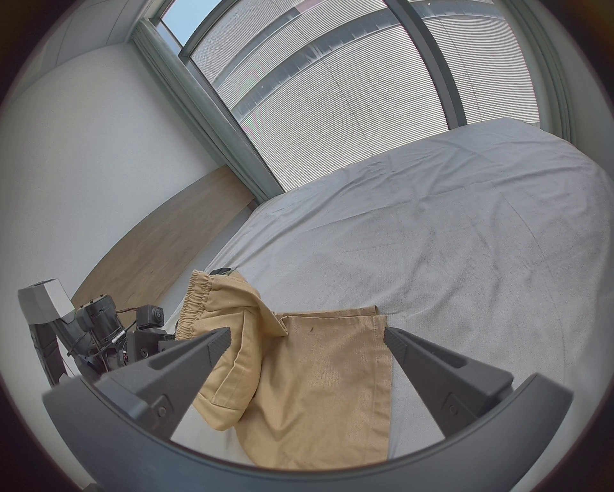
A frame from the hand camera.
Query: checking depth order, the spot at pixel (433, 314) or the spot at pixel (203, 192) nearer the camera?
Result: The spot at pixel (433, 314)
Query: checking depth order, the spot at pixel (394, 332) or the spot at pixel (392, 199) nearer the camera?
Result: The spot at pixel (394, 332)
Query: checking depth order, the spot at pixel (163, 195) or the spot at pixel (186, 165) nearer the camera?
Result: The spot at pixel (163, 195)
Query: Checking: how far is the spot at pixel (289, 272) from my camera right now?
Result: 17.9 inches
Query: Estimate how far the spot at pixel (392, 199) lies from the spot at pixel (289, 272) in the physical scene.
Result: 14.3 inches
